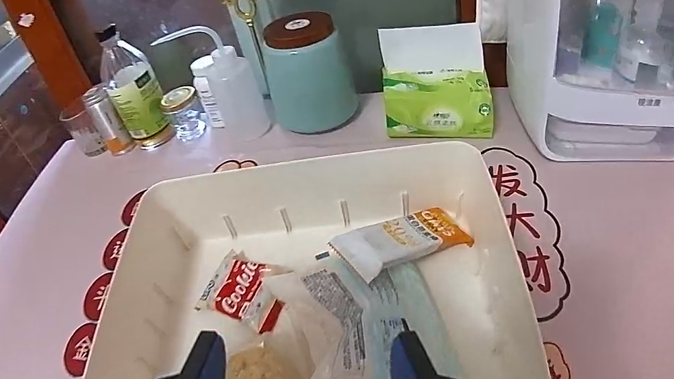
Operator: In image coordinates, is the white cloth-covered cabinet at (621,34) located right or left of the teal canister?
Robot: right
Operator: Which vertical direction in the image is the red cookie pack from the green tissue box at (440,106)? Answer up or down.
Robot: down
Operator: If the robot picked up the teal canister, which way would it have to carry it in the image to reach the red cookie pack, down or up?
Robot: down
Operator: Given a maximum jaw aperture of 0.04 m, is the teal canister too wide to be grasped between the jaws?
Robot: yes
Operator: Picture-wise, does getting the red cookie pack to the white bin at (306,166) require moving it down or up?
Robot: up
